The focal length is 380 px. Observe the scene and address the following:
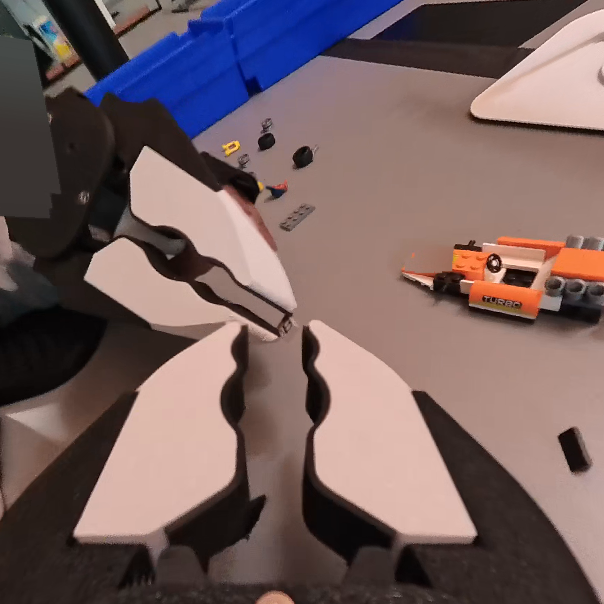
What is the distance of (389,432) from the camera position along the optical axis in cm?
8.1

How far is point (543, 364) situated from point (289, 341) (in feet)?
0.46

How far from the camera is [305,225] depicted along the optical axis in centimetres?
34.7

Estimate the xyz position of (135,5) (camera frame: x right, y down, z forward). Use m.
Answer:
(-1.973, -3.375, 4.745)

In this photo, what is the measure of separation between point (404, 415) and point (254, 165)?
1.431ft

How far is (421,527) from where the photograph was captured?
6.1 centimetres

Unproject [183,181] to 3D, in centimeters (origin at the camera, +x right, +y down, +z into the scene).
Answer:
(-5.0, -4.8, 15.9)

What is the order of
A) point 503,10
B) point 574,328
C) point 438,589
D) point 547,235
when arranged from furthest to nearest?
point 503,10 > point 547,235 > point 574,328 > point 438,589

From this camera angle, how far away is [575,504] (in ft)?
0.48

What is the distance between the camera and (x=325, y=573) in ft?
0.50

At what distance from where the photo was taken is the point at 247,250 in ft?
0.49

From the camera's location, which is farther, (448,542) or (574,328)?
(574,328)

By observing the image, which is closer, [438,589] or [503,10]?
[438,589]

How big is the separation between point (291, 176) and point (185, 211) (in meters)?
0.28

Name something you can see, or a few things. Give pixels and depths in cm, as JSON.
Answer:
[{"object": "grey plate", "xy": [297, 217], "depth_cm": 35.1}, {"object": "tile", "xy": [284, 326], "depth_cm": 16.1}]

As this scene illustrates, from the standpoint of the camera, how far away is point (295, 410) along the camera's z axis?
21.7 centimetres

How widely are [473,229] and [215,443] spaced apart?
24.5cm

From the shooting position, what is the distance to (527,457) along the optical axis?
0.16 metres
